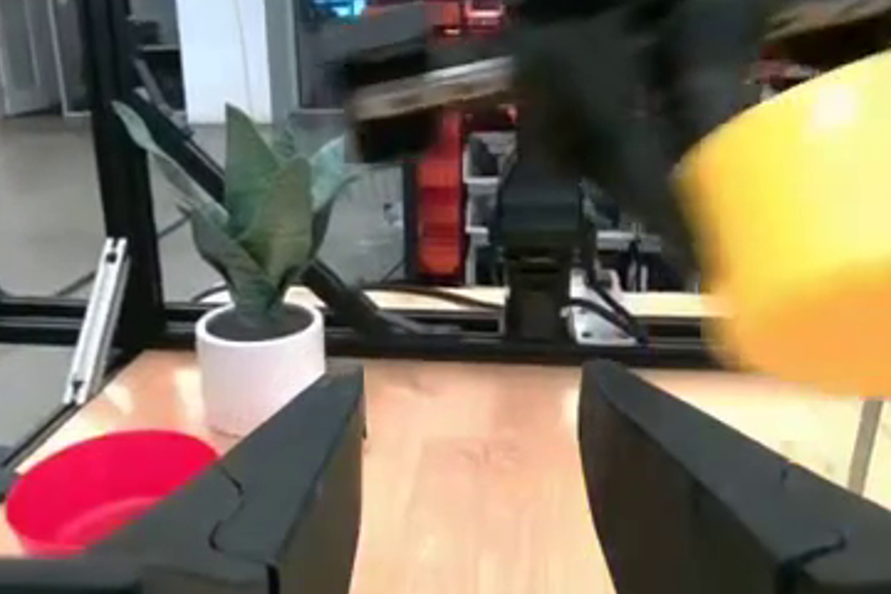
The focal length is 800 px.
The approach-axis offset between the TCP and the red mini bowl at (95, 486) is 31.5 centimeters.
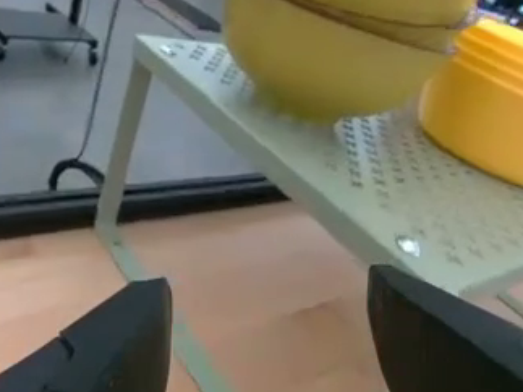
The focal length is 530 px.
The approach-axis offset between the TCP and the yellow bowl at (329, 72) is 12.7 centimeters.
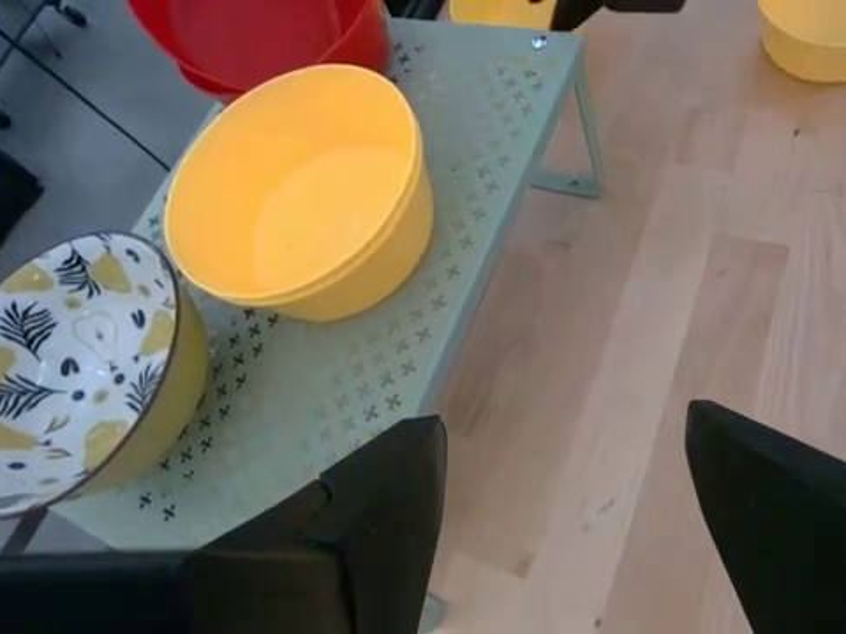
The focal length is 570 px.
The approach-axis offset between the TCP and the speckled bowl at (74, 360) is 15.1 centimeters.
